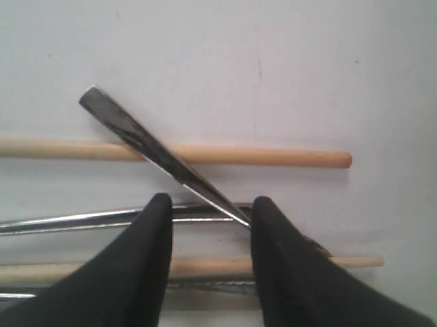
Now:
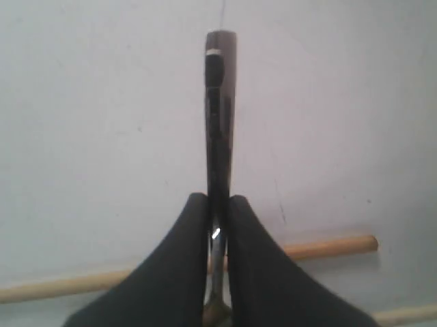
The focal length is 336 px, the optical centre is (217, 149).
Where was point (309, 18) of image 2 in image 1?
out of view
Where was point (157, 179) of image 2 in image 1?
[110, 13]
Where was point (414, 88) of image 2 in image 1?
out of view
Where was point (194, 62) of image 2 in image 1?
out of view
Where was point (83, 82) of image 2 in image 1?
out of view
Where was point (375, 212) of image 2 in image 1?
[357, 76]
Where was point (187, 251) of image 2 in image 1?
on the gripper
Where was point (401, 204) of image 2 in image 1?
[385, 69]
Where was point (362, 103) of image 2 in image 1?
out of view
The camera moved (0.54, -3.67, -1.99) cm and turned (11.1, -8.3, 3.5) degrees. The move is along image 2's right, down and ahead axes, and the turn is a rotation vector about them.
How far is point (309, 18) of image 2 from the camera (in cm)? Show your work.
In image 1: out of view, so can't triangulate
Depth by eye ≈ 14.9 cm
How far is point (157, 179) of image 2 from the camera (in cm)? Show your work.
In image 1: (110, 13)
Lens distortion: small
Corrected for the turn = (110, 13) rotated by (-11.1, 8.3, -3.5) degrees = (160, 92)
Parallax in y = 92 - 179 = -87 px
Pixels from centre = 92 - 149 = -57 px
Depth = (focal length · move down - pixels from centre · move ahead) / parallax = (336 · (-3.67) - (-57) · (-1.99)) / (-87) = (-1233.12 - 113.43) / (-87) = -1346.55 / (-87) = 15.5 cm
